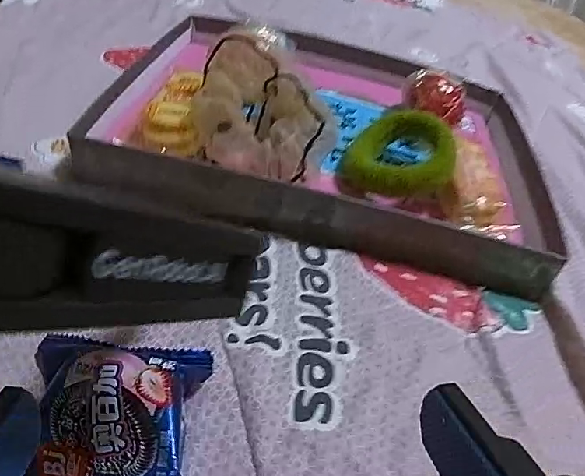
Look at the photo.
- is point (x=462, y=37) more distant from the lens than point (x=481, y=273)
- Yes
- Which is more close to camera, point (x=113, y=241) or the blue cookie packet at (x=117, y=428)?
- Point (x=113, y=241)
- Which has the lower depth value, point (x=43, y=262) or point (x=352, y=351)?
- Point (x=43, y=262)
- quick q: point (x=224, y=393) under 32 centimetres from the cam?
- Yes
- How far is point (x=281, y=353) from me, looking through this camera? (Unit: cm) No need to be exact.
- 20 centimetres
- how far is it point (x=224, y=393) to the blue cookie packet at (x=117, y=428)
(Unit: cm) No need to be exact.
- 5 centimetres
